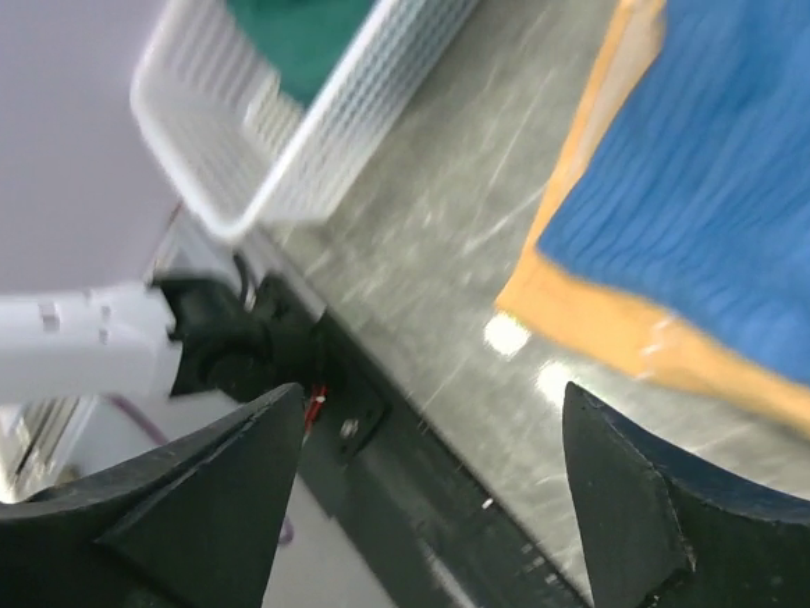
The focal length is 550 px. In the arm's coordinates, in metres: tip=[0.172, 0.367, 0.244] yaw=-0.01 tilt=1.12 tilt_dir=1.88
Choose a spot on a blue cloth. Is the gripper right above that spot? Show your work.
Blue cloth: at (727, 201)
Where the gripper would land: (648, 408)
Offset right in the image ≈ 0.054 m
Offset up in the image ≈ 0.119 m
Image right, in the arm's axes = (cos(yaw), sin(yaw)) = (cos(-0.01), sin(-0.01)) = (1.000, -0.010)
Image up, in the arm's axes = (-sin(yaw), cos(yaw)) = (0.010, 1.000)
Move = offset right × image right + offset up × image up = 0.054 × (1.000, -0.010) + 0.119 × (0.010, 1.000) = (0.055, 0.118) m
New position = tip + move = (0.172, 0.367) + (0.055, 0.118) = (0.227, 0.485) m
Distance to move = √(0.055² + 0.118²) = 0.130 m
Lined up (within 0.02 m)? 0.130 ≥ 0.02, so no
